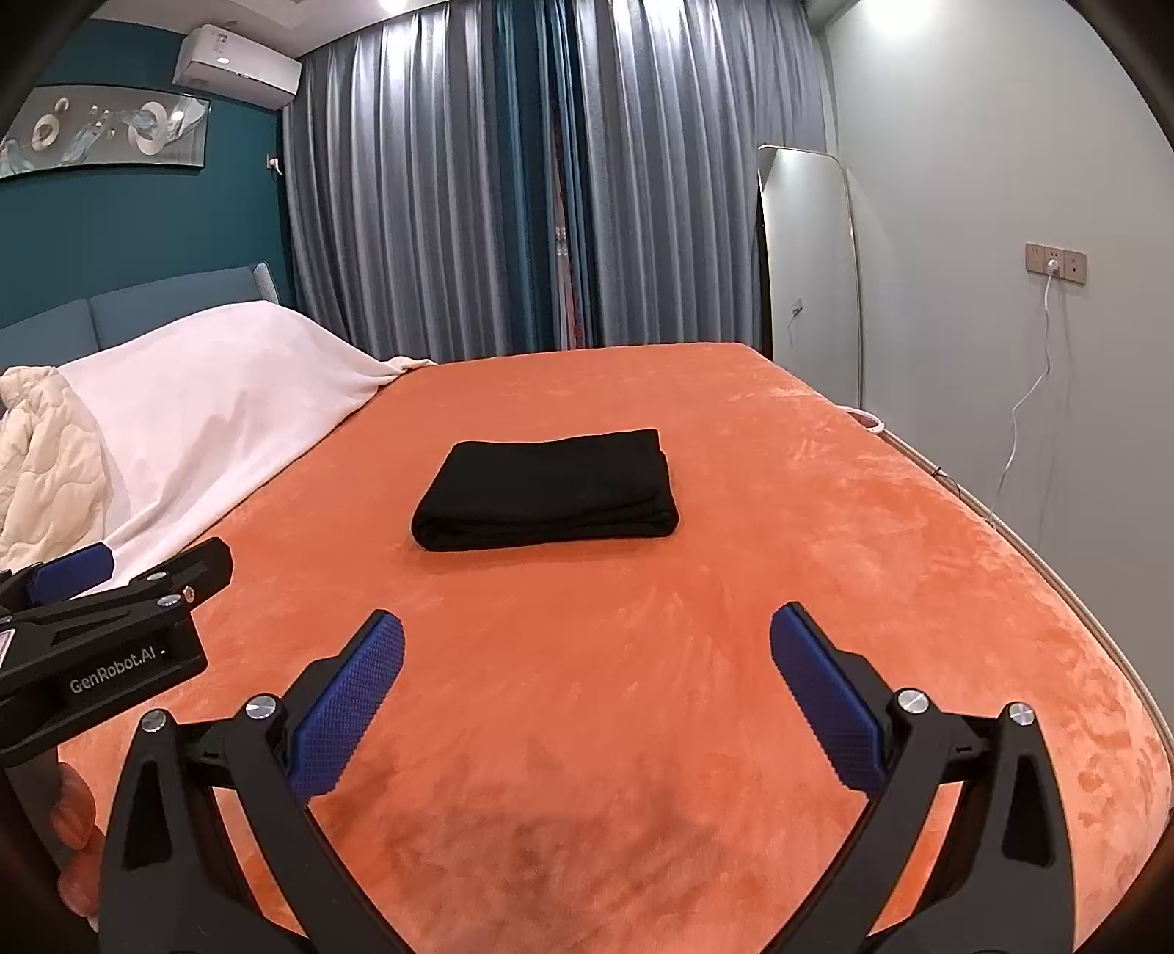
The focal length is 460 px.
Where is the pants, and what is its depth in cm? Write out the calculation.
Pixel: (550, 491)
Edge pixels: (420, 499), (670, 482)
Apparent size = √((670 − 420)² + (499 − 482)²) = 251 px
True size ≈ 30.4 cm
Distance = focal length × true size / apparent size = 460 × 30.4 / 251 = 55.7 cm
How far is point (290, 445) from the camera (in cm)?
88.4
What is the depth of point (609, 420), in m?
0.86
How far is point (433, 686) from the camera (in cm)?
31.4
